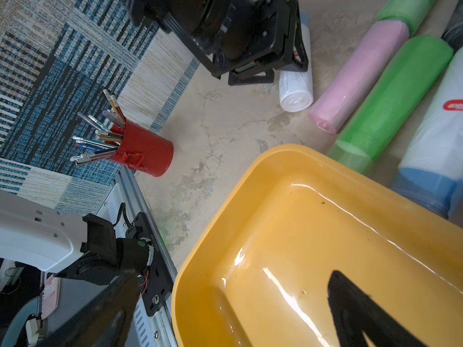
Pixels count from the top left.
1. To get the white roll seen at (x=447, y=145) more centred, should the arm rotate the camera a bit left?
no
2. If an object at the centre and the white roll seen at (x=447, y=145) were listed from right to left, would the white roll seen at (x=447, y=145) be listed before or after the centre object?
before
